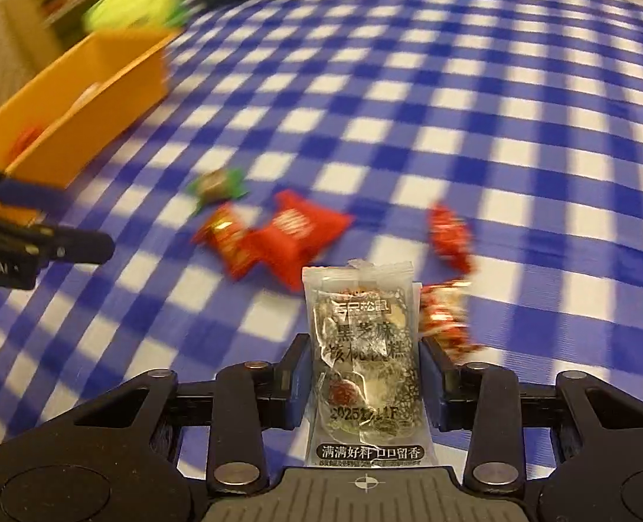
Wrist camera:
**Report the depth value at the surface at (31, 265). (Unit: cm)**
Maybe 16.8 centimeters.

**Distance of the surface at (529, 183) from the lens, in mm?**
Maybe 263 millimeters.

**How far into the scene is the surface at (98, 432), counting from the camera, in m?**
It's about 0.066 meters away.

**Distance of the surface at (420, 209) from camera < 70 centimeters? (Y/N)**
Y

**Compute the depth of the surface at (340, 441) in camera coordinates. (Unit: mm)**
Around 124 millimeters.

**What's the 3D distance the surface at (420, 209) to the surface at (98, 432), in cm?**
Close to 23.4 centimeters.

